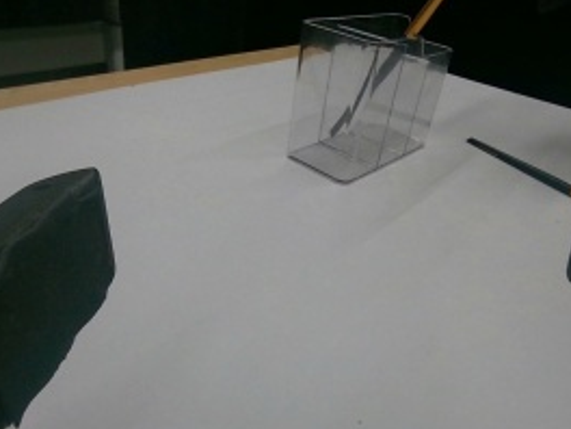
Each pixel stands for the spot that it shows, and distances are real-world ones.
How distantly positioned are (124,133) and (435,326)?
274 mm

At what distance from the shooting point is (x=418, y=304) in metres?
0.241

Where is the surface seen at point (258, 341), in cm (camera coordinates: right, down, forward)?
(-1.2, 5.6, 21.0)

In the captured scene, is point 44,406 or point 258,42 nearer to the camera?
point 44,406

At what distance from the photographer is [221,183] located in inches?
12.81

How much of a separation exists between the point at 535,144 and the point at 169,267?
0.384 metres

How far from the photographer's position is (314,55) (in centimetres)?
31.7

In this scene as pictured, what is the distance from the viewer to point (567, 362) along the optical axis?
0.712 feet

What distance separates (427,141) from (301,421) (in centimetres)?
31.6

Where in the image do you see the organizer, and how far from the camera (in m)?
[368,94], 0.305 m

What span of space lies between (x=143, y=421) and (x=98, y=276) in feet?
0.360

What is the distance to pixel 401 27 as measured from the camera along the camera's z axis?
0.393 metres

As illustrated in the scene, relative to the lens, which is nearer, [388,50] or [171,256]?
[171,256]

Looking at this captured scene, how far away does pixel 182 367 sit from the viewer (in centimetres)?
19.5

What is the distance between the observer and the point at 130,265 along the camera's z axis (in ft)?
0.800

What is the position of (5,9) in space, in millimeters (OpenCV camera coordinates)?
(-899, -659, 1532)

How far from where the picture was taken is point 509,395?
19.8 cm

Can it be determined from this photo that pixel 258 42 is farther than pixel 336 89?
Yes
